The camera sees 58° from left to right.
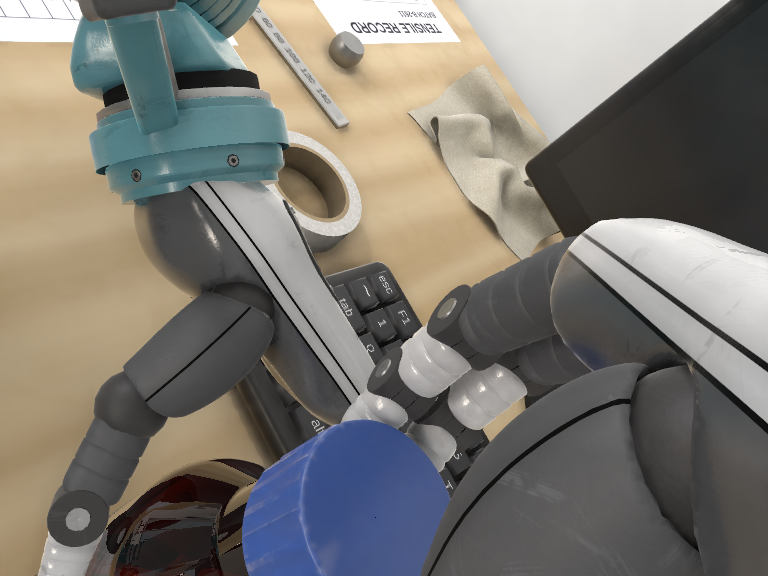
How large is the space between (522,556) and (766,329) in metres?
0.038

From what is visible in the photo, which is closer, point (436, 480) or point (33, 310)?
point (436, 480)

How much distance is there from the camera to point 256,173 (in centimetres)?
22.8

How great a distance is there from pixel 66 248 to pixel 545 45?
639 millimetres

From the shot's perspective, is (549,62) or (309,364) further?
(549,62)

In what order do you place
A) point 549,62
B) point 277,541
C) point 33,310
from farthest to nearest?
1. point 549,62
2. point 33,310
3. point 277,541

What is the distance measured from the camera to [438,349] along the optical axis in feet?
0.559

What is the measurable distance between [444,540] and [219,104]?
162mm

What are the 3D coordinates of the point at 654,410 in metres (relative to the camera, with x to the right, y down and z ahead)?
(0.032, 0.014, 0.081)

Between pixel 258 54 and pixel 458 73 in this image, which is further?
pixel 458 73

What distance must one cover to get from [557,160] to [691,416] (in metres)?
0.462

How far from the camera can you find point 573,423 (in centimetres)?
8.4

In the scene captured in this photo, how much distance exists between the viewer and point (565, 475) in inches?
3.23

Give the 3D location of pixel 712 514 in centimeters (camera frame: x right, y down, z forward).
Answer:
(3.3, 2.3, 6.9)

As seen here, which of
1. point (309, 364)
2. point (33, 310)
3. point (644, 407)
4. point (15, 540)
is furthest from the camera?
point (33, 310)

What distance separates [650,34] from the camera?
73.4 centimetres

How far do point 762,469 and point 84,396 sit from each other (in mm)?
289

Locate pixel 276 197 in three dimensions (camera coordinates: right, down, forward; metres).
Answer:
(-0.036, -0.030, 0.234)

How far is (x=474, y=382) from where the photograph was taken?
184mm

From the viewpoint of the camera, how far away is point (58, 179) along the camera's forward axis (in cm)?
34.5

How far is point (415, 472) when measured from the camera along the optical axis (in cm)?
17.5

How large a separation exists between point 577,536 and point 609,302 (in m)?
0.039

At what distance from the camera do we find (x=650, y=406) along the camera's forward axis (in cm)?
8.2
